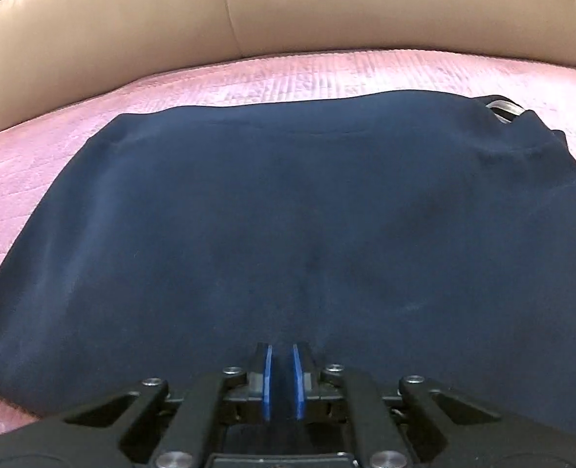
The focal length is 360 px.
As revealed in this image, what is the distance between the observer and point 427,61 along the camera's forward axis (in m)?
0.489

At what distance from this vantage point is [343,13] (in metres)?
0.504

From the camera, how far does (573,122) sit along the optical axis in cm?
33.7

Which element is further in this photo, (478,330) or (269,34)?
(269,34)

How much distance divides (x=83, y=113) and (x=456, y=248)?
67.0 cm

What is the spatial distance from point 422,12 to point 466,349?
54.5cm

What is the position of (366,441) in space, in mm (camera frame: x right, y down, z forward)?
(15, 38, 59)

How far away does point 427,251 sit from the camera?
0.195 meters

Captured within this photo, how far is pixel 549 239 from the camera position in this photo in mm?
185

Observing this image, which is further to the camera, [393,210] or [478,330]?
[393,210]

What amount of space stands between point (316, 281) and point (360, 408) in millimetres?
121

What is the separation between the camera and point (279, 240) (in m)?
0.211

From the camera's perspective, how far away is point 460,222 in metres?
0.202

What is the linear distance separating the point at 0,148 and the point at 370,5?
792 mm

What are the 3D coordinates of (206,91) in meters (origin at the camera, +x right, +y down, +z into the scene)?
(-0.120, -0.217, 0.512)

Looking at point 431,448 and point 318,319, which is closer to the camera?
point 431,448

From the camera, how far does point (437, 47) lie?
520 millimetres
